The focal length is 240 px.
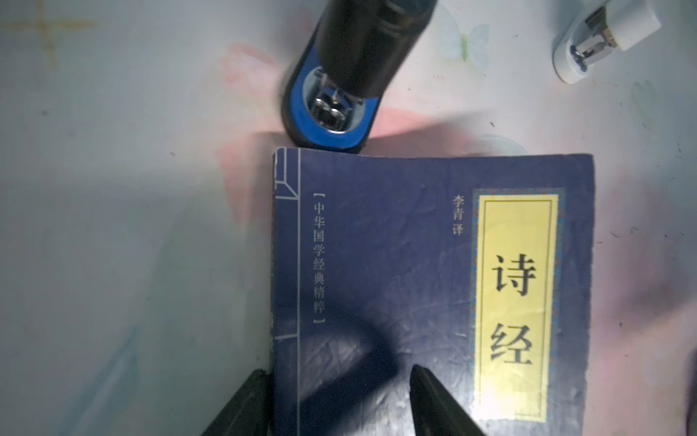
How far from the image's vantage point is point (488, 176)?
0.097 metres

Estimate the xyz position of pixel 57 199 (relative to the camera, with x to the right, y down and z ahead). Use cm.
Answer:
(-9.7, -1.1, 8.3)

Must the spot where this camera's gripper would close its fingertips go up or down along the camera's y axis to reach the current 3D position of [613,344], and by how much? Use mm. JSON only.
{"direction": "down", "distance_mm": 21}

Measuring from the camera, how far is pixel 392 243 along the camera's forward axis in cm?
9.5

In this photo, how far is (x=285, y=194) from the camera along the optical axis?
87 mm

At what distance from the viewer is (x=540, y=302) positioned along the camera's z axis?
0.309 ft

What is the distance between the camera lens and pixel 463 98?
0.142m

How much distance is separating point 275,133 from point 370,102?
4.4 centimetres

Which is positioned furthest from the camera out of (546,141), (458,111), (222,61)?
(546,141)

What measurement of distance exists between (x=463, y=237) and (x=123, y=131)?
0.441ft

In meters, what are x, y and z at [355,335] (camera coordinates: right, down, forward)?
(0.005, 0.035, 0.088)

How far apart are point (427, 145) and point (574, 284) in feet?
0.278

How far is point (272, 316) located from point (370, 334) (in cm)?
3.6

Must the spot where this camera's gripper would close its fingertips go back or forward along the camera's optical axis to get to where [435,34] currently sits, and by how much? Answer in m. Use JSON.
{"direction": "forward", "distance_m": 0.044}

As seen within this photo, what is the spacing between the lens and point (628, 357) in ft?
0.558

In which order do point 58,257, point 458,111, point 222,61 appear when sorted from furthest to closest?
point 458,111 > point 222,61 > point 58,257

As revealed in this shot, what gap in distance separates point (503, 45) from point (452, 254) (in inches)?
5.77

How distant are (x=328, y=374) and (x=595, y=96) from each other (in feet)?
0.846

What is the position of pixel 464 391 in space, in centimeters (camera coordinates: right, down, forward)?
(4.6, 5.5, 9.0)

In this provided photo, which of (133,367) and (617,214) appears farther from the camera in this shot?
(617,214)

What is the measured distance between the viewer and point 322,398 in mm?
85

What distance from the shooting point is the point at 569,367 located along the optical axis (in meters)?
0.093

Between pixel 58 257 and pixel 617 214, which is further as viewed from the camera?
pixel 617 214

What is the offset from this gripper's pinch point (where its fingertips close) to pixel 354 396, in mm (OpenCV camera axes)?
(5, 4, -8)

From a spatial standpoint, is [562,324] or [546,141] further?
[546,141]

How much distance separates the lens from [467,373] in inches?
3.55

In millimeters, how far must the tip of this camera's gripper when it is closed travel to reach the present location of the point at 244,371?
38
